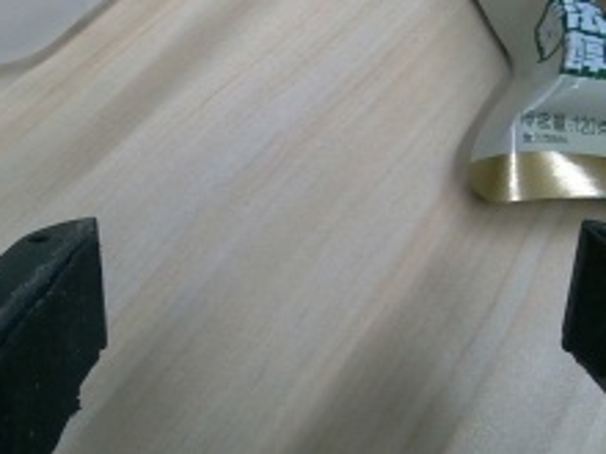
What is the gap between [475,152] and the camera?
5.44 inches

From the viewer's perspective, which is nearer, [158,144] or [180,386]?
[180,386]

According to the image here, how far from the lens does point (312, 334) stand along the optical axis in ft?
0.409

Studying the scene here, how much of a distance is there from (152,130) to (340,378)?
7.0cm

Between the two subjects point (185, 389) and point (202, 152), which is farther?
point (202, 152)

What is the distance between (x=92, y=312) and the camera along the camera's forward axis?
0.285ft

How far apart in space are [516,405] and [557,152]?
0.182ft

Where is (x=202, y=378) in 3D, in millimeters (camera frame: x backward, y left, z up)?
(-117, 20, -30)

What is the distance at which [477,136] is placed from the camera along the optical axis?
0.141 metres

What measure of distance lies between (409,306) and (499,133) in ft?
0.145

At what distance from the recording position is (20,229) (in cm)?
12.4

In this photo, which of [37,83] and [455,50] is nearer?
[37,83]

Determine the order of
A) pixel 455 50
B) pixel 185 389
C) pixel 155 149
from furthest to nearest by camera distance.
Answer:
pixel 455 50, pixel 155 149, pixel 185 389

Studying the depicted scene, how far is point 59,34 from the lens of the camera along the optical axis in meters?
0.136

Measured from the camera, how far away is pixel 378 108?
0.495 feet

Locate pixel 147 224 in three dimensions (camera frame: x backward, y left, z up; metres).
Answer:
(-0.129, 0.034, 0.001)

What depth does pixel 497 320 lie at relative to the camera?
132mm

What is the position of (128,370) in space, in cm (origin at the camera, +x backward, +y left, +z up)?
(-11.6, 3.4, -2.8)

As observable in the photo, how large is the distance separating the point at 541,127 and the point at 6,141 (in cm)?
11.9

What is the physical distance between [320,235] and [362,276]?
13mm

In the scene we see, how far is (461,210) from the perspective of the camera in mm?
142

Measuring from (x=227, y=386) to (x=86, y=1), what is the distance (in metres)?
0.094

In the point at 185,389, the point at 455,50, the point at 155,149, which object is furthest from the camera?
the point at 455,50
